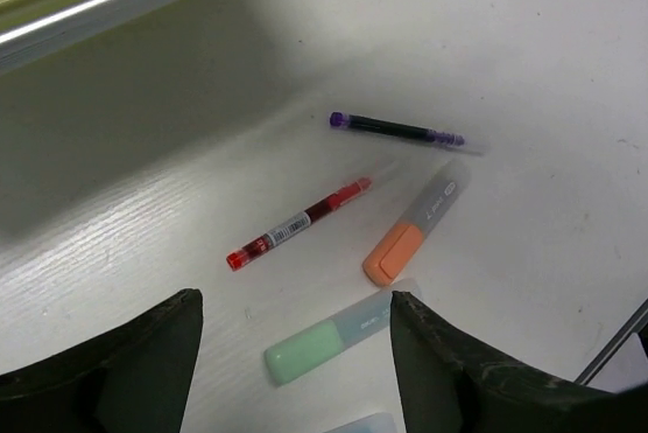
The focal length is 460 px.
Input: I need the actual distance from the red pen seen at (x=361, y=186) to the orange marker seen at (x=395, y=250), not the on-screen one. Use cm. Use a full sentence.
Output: Between the red pen seen at (x=361, y=186) and the orange marker seen at (x=395, y=250), the distance is 4.9 centimeters.
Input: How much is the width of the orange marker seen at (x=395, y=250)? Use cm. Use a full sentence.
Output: Side to side, the width of the orange marker seen at (x=395, y=250) is about 2.2 centimeters.
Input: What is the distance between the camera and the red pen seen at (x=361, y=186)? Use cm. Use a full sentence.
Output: From the viewpoint of this photo, the red pen seen at (x=361, y=186) is 31.4 centimeters away.
